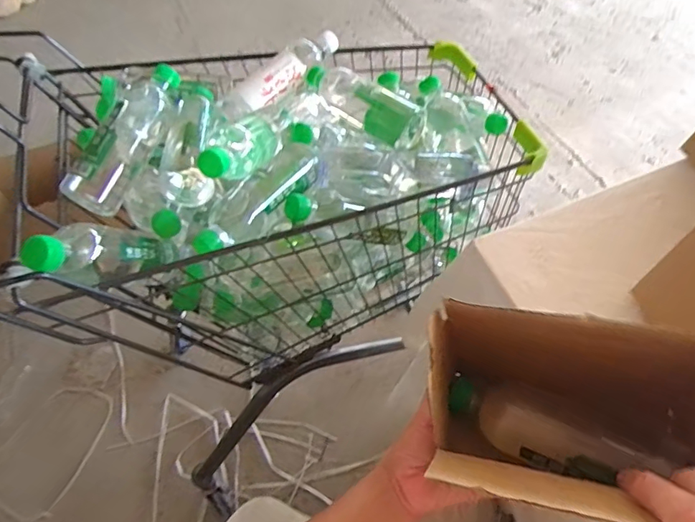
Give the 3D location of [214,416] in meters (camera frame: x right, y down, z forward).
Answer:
(-0.345, 0.403, 1.259)

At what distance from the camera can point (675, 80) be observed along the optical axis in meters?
1.863

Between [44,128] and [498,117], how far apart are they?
2.034 feet

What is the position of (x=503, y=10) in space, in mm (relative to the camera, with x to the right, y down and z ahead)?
(734, -1174, 2253)

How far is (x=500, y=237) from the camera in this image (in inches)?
23.39

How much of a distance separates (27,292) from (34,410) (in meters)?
1.120

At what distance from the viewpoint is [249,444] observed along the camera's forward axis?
1.190 m

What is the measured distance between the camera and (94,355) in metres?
1.428

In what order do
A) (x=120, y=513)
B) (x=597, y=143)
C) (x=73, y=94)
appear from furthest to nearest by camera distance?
(x=597, y=143) > (x=120, y=513) > (x=73, y=94)

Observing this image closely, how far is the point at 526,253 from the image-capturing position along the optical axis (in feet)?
1.916

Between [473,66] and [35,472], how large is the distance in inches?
56.06

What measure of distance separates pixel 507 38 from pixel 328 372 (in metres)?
1.703

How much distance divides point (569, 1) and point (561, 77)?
627 mm

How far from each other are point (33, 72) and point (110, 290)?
0.364 meters

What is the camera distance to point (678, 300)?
47.9 centimetres

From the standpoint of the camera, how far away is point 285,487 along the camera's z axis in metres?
1.135

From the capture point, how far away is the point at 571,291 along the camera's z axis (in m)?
0.555

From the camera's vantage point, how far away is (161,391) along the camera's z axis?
1.312 metres

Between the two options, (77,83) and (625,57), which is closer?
(77,83)

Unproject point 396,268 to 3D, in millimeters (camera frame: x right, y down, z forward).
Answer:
(77, 11, 766)

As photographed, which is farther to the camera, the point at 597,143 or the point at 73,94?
the point at 597,143

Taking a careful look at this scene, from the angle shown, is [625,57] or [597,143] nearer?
[597,143]

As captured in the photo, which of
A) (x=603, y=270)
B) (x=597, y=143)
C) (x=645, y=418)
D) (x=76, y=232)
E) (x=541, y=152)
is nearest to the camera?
(x=645, y=418)
